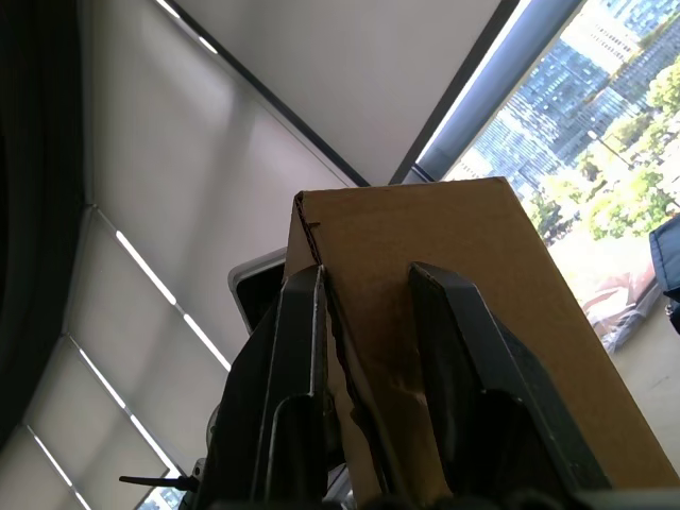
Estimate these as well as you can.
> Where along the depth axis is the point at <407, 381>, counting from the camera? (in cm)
Its depth is about 9.1 cm.
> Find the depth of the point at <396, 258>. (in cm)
I'd say 11.0 cm.
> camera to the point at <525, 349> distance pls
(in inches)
Approximately 2.7 in.
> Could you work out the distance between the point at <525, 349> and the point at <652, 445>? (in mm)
65 mm or so.
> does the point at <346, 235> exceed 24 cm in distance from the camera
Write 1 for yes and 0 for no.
0
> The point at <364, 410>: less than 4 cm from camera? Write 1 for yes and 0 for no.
0
